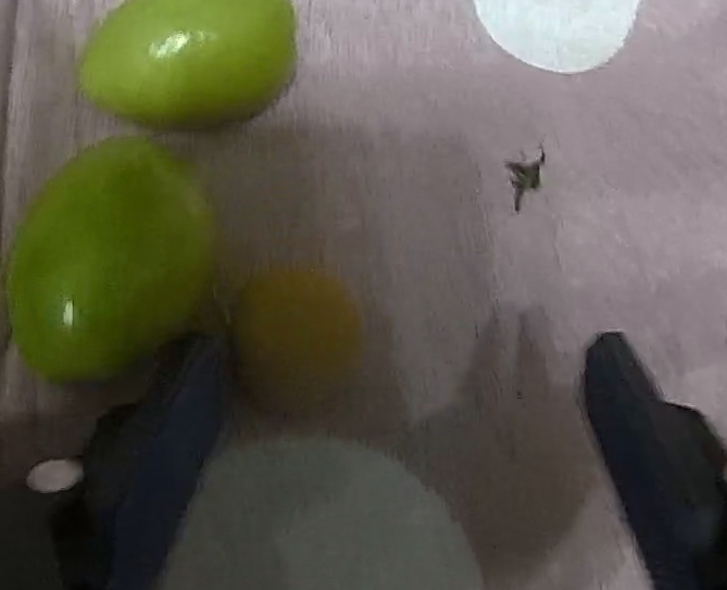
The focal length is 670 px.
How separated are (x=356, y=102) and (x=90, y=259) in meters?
0.09

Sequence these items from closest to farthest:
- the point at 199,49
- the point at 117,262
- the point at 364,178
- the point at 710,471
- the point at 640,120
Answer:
the point at 710,471, the point at 117,262, the point at 199,49, the point at 364,178, the point at 640,120

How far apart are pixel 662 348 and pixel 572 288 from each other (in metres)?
0.03

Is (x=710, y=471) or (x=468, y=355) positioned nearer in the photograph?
(x=710, y=471)

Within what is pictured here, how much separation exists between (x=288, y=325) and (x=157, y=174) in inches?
1.44

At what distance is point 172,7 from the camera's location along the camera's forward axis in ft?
0.42

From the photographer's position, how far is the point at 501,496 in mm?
139

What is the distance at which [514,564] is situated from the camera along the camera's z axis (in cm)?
13.3

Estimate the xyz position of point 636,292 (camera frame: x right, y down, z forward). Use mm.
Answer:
(72, 1, 166)

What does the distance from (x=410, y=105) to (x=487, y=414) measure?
0.273 feet

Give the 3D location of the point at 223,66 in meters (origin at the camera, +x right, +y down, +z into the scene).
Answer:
(-0.031, -0.048, 0.136)

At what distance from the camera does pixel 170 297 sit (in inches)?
4.32

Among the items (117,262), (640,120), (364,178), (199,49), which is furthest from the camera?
(640,120)

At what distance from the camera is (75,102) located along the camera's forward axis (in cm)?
13.7

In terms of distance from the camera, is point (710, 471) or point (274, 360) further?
point (274, 360)

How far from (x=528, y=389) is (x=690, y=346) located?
51 mm

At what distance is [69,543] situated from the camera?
0.07 meters

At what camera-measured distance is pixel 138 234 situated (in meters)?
0.11

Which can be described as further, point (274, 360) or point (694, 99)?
point (694, 99)

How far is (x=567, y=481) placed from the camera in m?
0.14

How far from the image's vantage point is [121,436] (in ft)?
0.29

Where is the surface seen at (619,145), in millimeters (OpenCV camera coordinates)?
(76, -43, 183)

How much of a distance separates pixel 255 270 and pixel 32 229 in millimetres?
52
